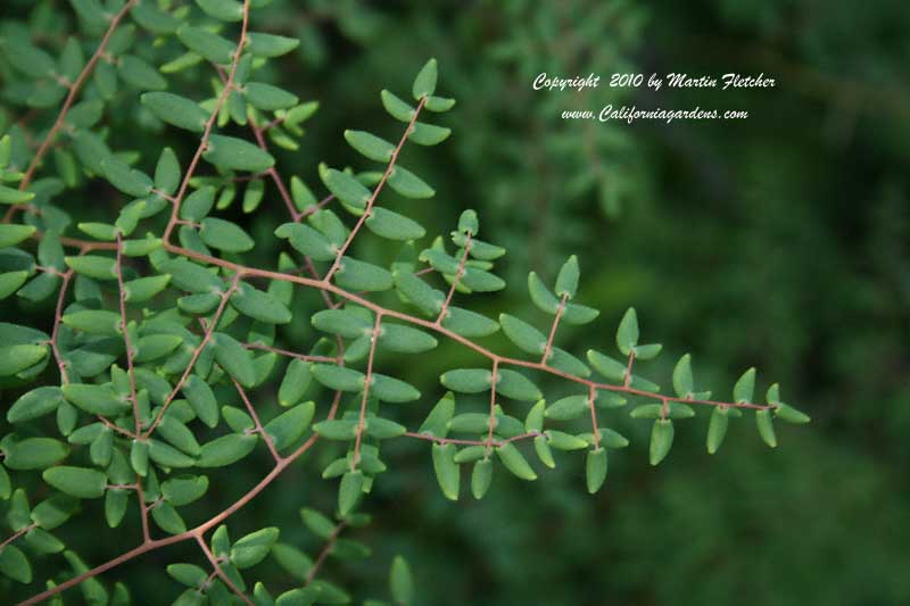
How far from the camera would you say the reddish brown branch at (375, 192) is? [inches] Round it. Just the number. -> 9
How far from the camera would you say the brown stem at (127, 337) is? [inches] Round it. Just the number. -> 9
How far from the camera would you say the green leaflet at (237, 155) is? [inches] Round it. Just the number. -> 10
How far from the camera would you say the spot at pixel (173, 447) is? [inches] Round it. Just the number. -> 9
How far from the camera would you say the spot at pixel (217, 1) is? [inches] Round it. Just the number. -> 10
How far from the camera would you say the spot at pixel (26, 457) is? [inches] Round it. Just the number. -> 9
